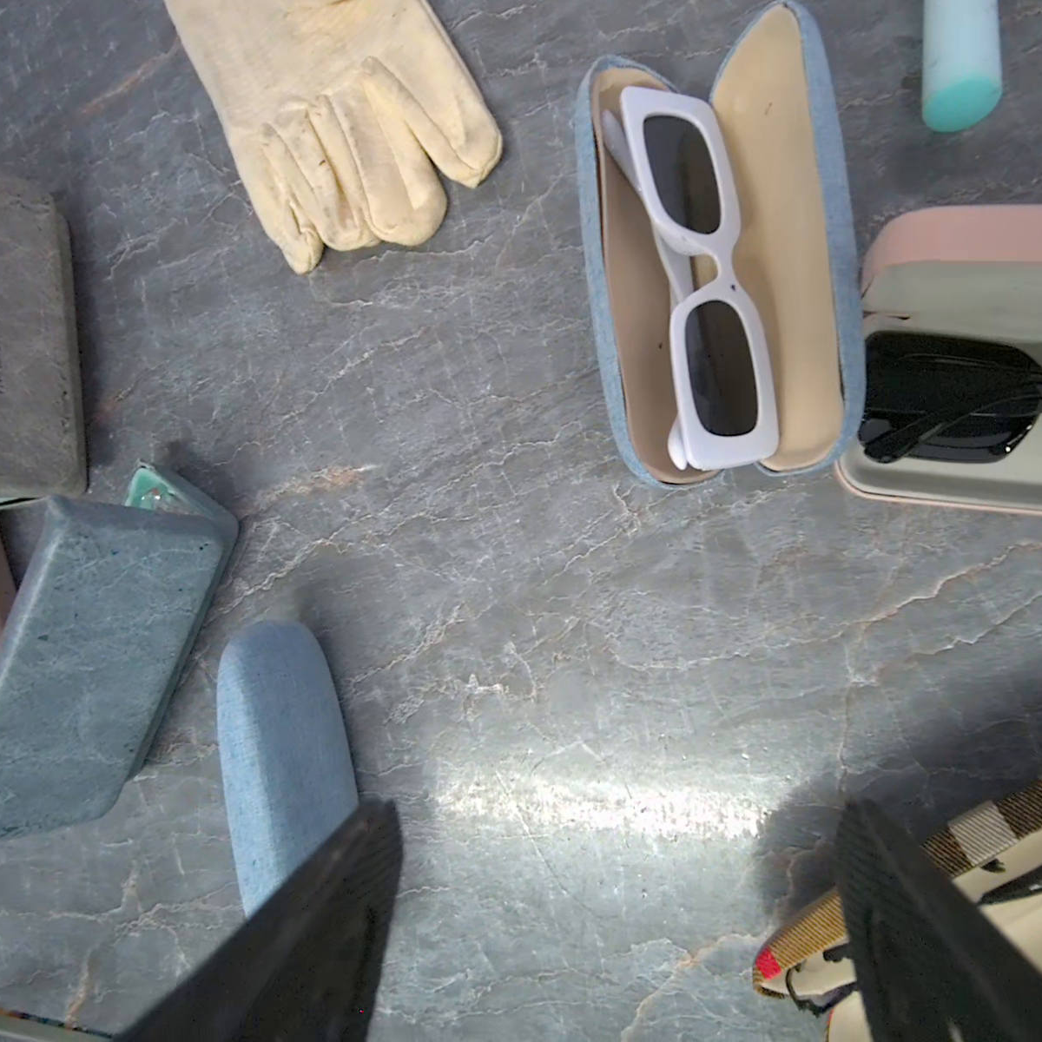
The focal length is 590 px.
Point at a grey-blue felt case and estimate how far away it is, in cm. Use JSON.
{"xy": [123, 573], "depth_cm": 26.3}
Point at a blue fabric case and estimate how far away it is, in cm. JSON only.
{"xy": [818, 77], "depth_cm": 20.2}
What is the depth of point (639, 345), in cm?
22.5
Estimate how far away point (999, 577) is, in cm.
23.2
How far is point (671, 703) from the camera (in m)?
0.262
